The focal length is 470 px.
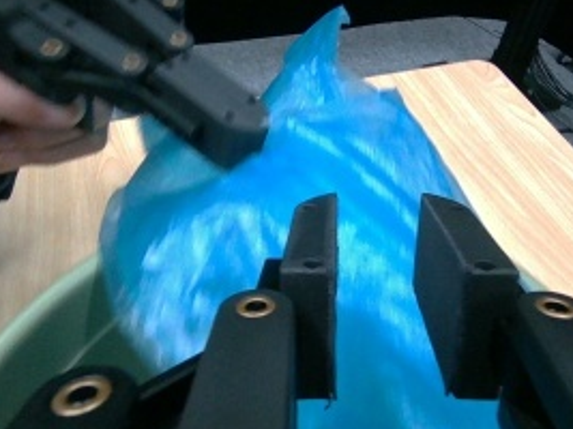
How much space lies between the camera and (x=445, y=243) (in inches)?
3.30

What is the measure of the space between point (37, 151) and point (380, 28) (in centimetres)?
156.8

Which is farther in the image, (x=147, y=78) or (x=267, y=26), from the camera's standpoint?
(x=267, y=26)

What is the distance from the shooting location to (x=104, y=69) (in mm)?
147

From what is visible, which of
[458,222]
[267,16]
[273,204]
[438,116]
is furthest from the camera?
[267,16]

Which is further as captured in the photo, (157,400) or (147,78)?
(147,78)

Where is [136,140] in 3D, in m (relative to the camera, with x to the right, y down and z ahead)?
(-0.153, -0.077, 0.498)

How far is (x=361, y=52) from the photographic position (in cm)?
151.7

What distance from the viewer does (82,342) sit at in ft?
0.574

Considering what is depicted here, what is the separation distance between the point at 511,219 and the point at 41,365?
0.406 m

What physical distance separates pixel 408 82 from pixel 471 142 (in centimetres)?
12.1

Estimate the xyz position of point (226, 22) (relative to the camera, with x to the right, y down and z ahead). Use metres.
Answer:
(-0.177, -0.580, 1.427)

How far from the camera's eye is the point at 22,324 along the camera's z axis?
15.3cm

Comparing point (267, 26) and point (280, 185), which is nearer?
point (280, 185)

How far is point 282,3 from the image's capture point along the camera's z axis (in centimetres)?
142.4

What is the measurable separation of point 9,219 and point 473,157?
0.451m

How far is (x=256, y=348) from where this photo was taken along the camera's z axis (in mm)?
62

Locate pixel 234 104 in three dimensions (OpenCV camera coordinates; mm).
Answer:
(-16, -35, 151)

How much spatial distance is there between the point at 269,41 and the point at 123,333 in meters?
1.479

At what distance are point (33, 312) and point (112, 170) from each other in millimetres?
336

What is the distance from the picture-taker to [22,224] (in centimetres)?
42.9

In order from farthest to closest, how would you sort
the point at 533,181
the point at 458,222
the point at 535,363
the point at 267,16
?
the point at 267,16 > the point at 533,181 > the point at 458,222 > the point at 535,363

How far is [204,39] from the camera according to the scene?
144.9 centimetres
